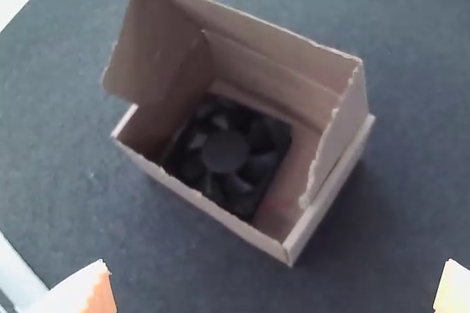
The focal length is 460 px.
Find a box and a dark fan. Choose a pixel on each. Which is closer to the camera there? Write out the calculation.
Box: pixel (182, 49), depth ≈ 36.3 cm
Dark fan: pixel (231, 148), depth ≈ 40.4 cm
Compare the depths: 36.3 < 40.4
Closer to the camera: box
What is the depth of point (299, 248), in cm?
36.8
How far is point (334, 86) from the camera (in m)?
0.34
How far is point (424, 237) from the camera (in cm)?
40.1
